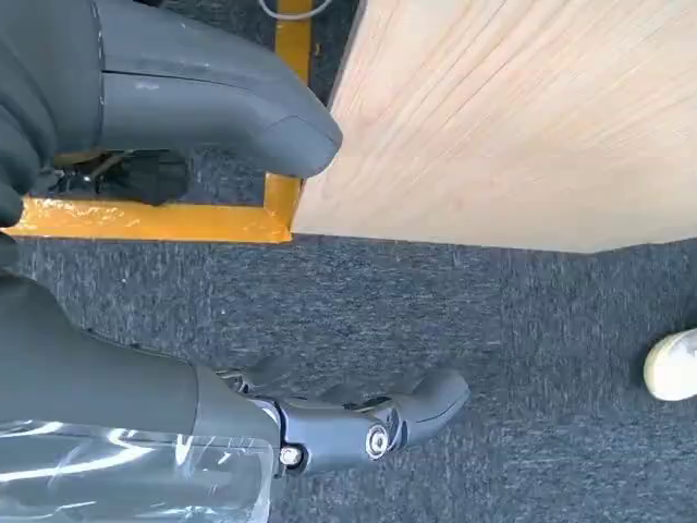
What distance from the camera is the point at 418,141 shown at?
1.276 feet

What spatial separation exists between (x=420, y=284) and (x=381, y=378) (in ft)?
0.579

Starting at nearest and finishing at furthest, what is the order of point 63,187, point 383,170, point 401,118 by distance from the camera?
point 401,118 → point 383,170 → point 63,187

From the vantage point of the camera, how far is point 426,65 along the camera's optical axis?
274mm

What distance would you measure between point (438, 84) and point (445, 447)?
0.678 m

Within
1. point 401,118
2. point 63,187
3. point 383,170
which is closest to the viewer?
point 401,118

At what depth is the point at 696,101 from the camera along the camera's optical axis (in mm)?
302

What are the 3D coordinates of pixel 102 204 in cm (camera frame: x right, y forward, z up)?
(-40.2, 76.4, 9.4)

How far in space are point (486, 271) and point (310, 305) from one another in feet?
1.061

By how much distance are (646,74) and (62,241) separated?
0.796 metres

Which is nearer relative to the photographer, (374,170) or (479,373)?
(374,170)

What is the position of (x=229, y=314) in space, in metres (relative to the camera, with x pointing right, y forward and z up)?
(-0.197, 0.776, -0.087)

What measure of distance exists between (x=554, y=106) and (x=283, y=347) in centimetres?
58.3

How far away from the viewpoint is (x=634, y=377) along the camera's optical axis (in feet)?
2.911

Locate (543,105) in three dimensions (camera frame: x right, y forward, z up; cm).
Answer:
(13.1, 31.7, 10.5)

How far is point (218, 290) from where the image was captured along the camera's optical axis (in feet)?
2.553

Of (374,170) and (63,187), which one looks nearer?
(374,170)

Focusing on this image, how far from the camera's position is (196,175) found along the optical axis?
79.3cm

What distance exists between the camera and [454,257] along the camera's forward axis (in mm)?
851

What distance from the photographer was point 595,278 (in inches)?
35.16

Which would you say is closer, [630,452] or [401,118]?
[401,118]

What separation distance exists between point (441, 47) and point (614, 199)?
1.225ft

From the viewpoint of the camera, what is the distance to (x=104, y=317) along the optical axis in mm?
745
